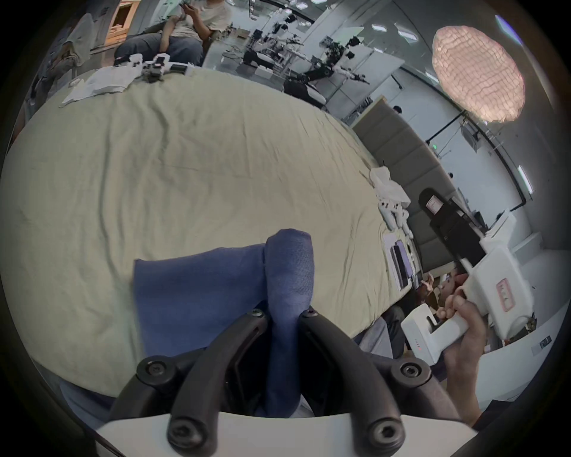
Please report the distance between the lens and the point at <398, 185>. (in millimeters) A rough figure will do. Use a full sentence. From the lens, the point at <398, 185> is about 737 millimeters away.
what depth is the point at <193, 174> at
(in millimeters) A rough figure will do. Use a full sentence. Seen from the camera, the point at <193, 174> lies at a depth of 269 millimeters.
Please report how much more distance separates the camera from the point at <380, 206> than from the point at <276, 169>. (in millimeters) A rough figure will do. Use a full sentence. Measured from the camera, the point at <380, 206> sits behind the point at <276, 169> by 242 millimeters.
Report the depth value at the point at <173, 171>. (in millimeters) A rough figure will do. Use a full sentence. Looking through the camera, the point at <173, 171> is about 249 millimeters away.
